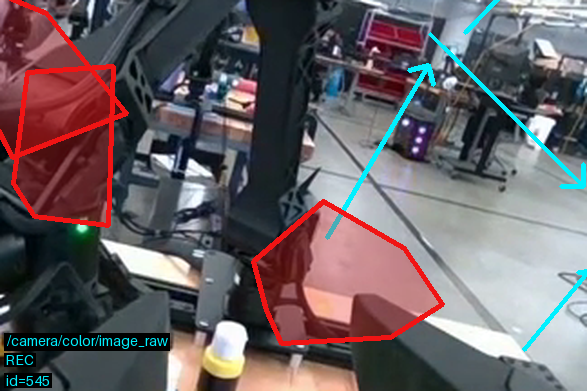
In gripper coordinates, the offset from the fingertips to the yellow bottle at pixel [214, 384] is 0.9 centimeters to the left, 24.3 centimeters down and 30.9 centimeters forward.
